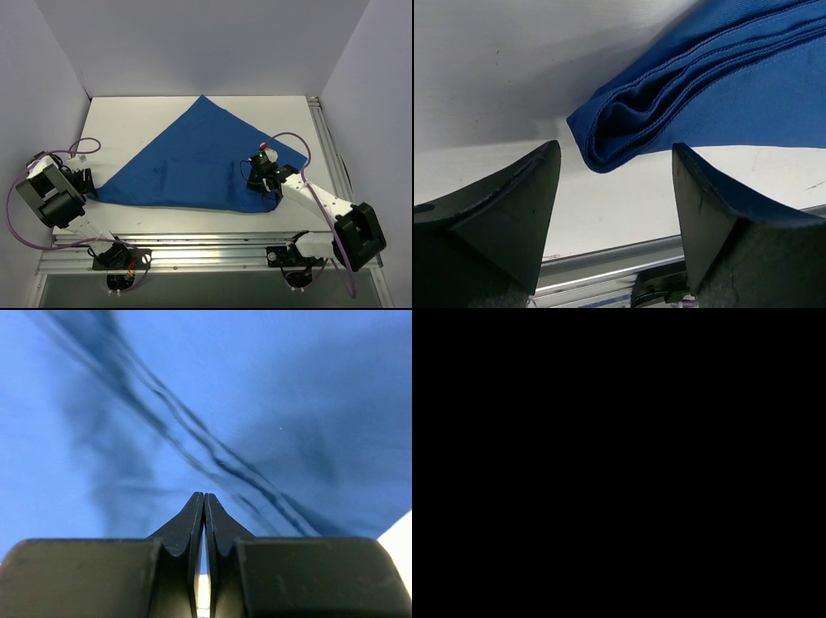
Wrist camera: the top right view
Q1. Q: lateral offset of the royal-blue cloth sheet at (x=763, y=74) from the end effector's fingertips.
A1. 0.07 m to the right

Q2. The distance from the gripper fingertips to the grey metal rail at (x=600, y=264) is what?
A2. 0.16 m

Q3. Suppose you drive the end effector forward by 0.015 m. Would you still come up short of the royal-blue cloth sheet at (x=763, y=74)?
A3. yes

